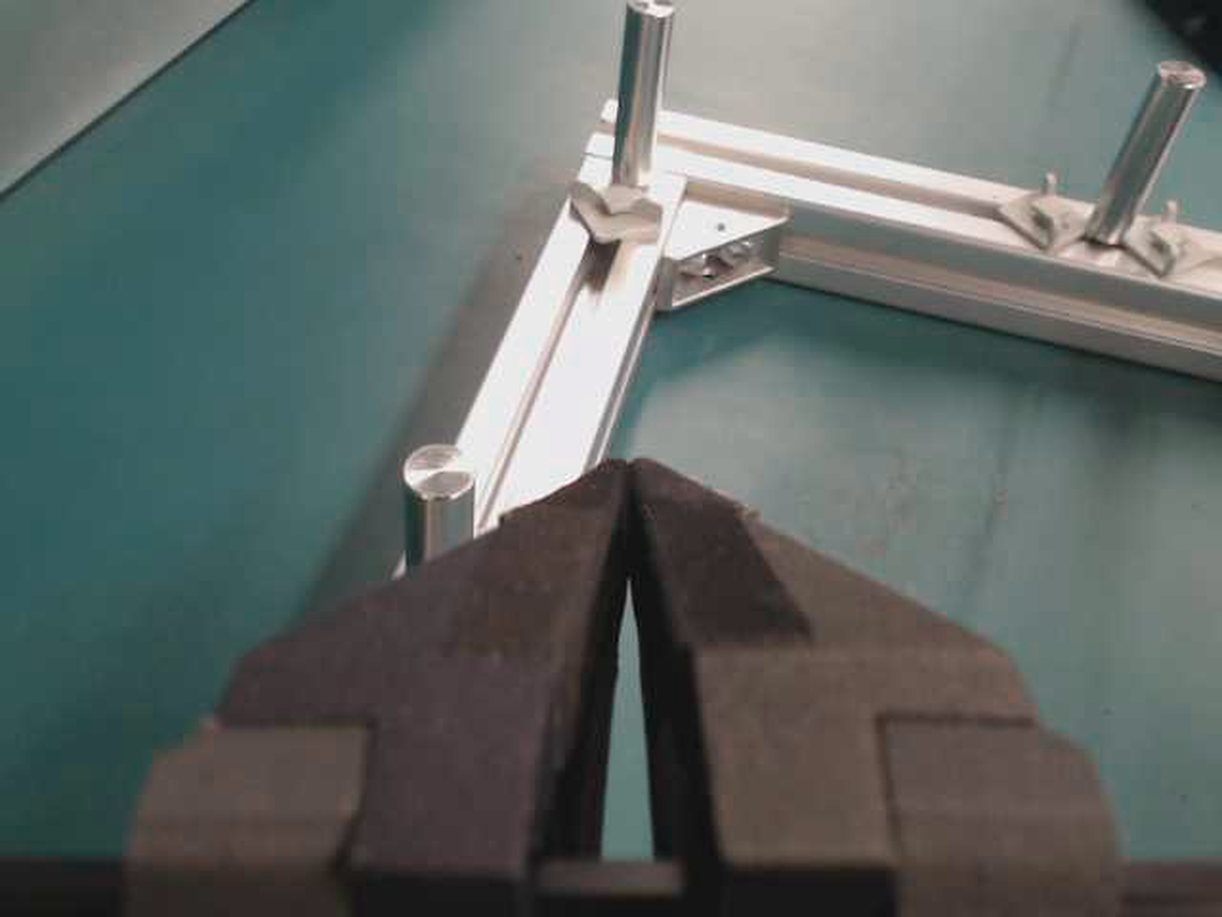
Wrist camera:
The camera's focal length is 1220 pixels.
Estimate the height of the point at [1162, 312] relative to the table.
It's 18 millimeters up.
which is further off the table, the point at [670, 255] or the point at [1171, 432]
The point at [670, 255] is higher.
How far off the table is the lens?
The camera is at 228 millimeters.
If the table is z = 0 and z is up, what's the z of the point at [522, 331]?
Its height is 29 millimeters.
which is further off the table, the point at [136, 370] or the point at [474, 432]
It's the point at [474, 432].
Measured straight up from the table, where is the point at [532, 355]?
It's 29 millimeters up.
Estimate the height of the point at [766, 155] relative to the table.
Its height is 27 millimeters.
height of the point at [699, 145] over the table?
It's 26 millimeters up.
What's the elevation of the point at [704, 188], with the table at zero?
Its height is 24 millimeters.
